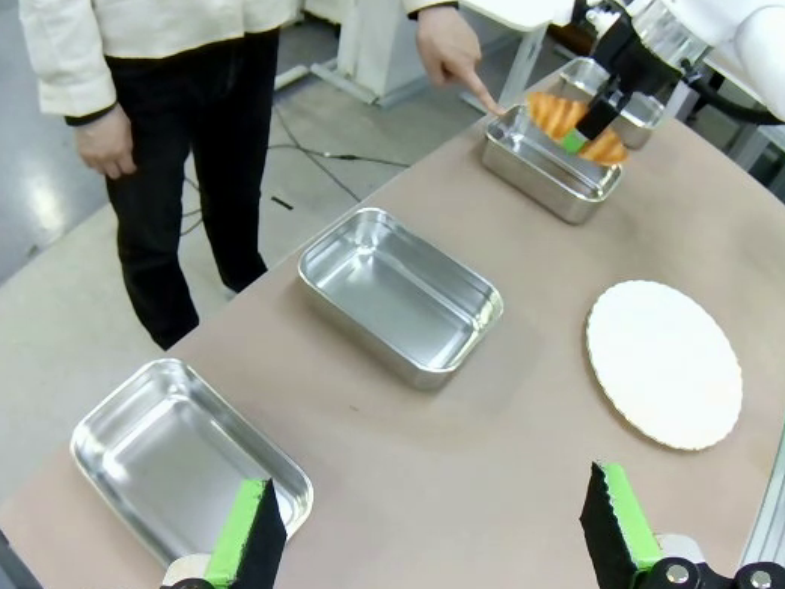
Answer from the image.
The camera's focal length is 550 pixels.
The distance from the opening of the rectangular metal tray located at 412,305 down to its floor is 4.9 cm.
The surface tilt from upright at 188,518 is 89 deg.
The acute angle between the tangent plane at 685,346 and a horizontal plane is 1 deg.
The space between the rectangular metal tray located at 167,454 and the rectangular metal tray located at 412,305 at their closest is 12.5 cm.
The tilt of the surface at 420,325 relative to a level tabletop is 1 deg.
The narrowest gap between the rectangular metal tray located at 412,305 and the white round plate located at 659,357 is 11.6 cm.
